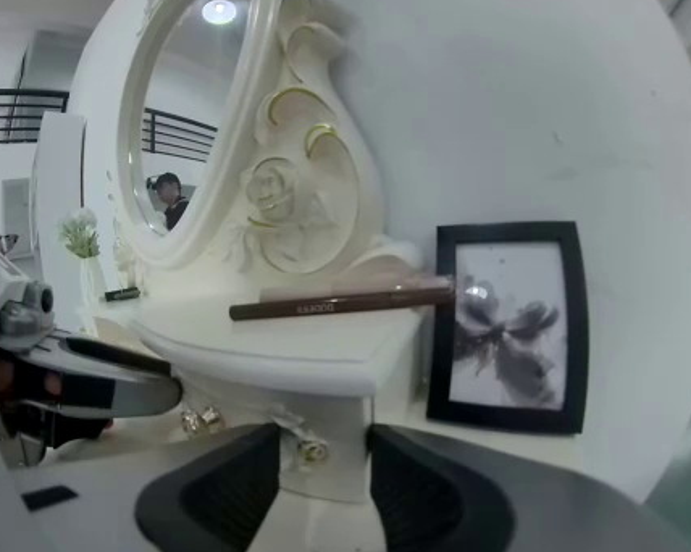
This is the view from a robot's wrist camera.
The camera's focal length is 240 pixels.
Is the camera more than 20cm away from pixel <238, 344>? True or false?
false
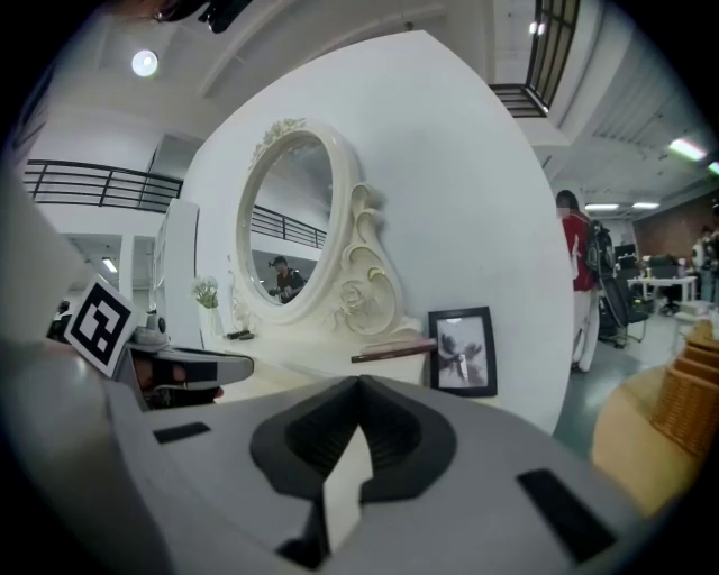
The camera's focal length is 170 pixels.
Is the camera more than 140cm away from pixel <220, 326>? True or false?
false
